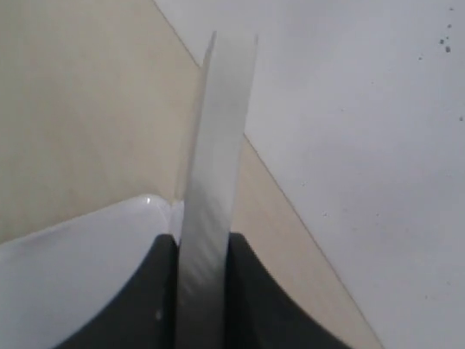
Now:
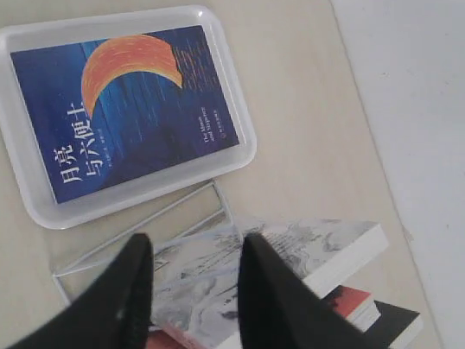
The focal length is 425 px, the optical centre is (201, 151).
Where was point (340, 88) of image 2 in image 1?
[291, 235]
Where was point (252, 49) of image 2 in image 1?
hidden
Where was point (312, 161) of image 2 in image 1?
hidden
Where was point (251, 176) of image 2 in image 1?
hidden
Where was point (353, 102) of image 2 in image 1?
[306, 245]
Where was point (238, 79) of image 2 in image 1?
hidden
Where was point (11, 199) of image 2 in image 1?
out of view
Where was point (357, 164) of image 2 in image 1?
[329, 305]
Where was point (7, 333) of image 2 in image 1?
out of view
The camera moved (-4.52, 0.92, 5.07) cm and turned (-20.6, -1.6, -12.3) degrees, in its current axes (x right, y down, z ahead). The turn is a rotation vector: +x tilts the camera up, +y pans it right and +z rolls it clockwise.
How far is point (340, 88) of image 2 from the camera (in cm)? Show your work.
Same point in image 1: (291, 235)
Lens distortion: small
With the camera's turn undone = (291, 235) rotated by (20.6, 1.6, 12.3) degrees = (299, 100)
Parallax in x = 299 − 340 = -41 px
Pixels from centre = 299 − 201 = 98 px
Depth = (focal length × move right − pixels from centre × move ahead) ÷ parallax = (425 × (-4.52) − 98 × 5.07) ÷ (-41) = (-1921 − 496.86) ÷ (-41) = -2417.86 ÷ (-41) = 59.0 cm
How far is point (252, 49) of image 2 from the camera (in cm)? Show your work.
Same point in image 1: hidden, so can't triangulate
Estimated depth ≈ 53.4 cm
